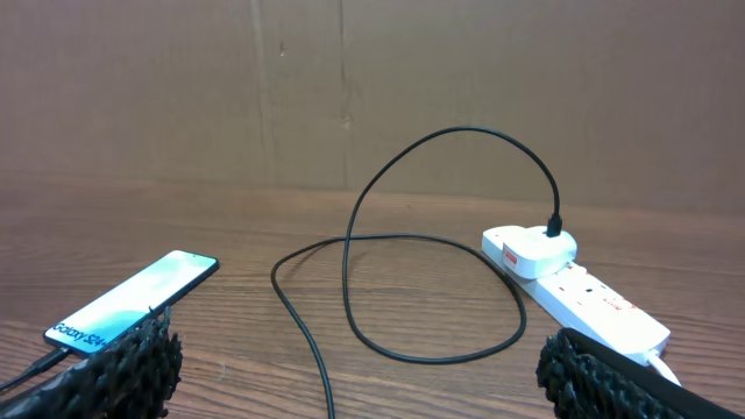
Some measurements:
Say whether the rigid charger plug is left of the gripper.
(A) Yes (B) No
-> (B)
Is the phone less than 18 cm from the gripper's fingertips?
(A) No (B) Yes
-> (A)
